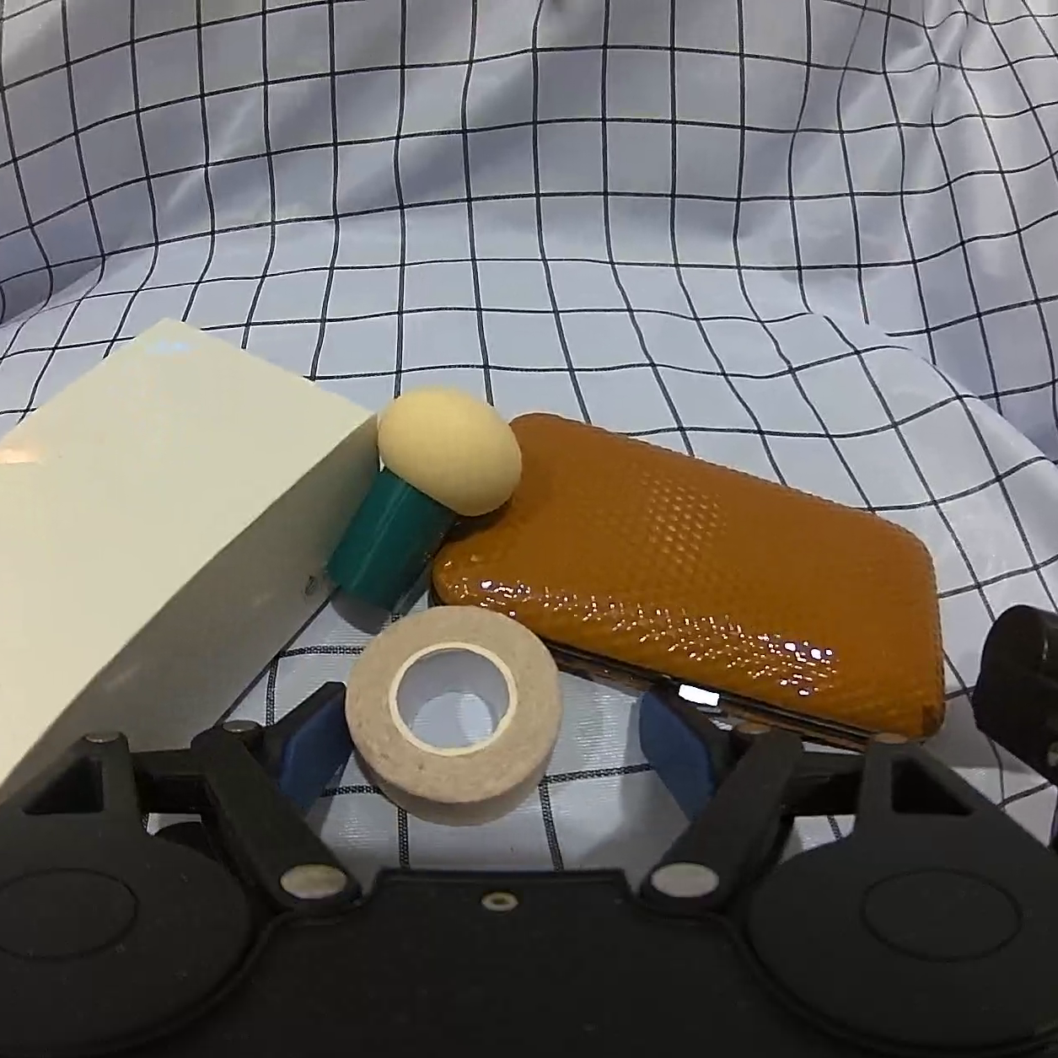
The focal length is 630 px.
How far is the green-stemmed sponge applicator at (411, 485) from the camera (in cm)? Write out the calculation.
Actual size ≈ 5.9 cm
Opposite edges: (328, 564), (493, 410)
Apparent size = sqrt((493 - 328)^2 + (564 - 410)^2) = 226 px
Distance = focal length * actual size / apparent size = 630 * 5.9 / 226 = 16.4 cm
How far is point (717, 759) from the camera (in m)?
0.102
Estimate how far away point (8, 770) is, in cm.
8.6
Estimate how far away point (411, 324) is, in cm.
26.0
